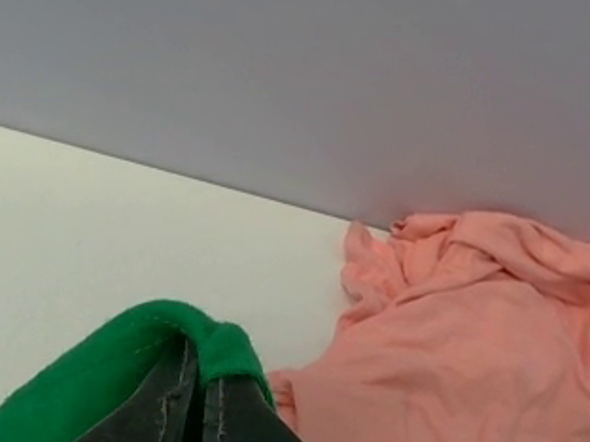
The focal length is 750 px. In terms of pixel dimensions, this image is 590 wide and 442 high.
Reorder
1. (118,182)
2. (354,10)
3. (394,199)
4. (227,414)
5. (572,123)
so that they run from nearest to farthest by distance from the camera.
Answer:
1. (227,414)
2. (354,10)
3. (572,123)
4. (118,182)
5. (394,199)

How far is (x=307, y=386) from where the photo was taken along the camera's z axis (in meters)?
0.501

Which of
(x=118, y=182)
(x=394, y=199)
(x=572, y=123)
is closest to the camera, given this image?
(x=572, y=123)

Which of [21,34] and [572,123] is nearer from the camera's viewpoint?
[21,34]

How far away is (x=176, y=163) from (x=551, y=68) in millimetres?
271

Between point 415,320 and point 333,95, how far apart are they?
0.183 m

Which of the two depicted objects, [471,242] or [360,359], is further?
[471,242]

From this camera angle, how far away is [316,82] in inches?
19.44

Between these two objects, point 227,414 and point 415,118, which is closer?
point 227,414

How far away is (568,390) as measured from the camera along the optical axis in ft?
1.917

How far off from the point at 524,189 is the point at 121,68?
31.6 centimetres

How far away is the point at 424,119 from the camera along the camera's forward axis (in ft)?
1.716

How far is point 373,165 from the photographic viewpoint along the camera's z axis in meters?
0.568

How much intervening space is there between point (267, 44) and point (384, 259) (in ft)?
0.711

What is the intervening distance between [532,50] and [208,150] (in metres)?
0.233

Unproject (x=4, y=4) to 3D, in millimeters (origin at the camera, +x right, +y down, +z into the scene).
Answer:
(-177, -132, 446)

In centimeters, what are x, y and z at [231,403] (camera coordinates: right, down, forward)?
(-0.9, 2.6, 10.3)

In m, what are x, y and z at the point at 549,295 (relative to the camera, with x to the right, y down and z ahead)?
(0.213, 0.063, 0.641)

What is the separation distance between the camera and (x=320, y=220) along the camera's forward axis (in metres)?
0.619

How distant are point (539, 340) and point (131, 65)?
37.2 centimetres

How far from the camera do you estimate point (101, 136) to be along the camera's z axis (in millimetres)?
551

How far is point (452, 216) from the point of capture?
0.618 m

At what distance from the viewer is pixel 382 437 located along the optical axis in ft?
1.676
